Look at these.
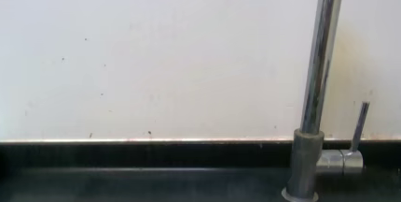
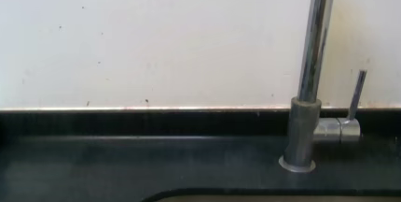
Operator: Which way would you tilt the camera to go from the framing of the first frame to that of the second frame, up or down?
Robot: down
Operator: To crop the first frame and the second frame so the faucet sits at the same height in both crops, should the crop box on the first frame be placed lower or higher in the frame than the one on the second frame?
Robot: lower
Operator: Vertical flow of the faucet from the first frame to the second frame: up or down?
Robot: up
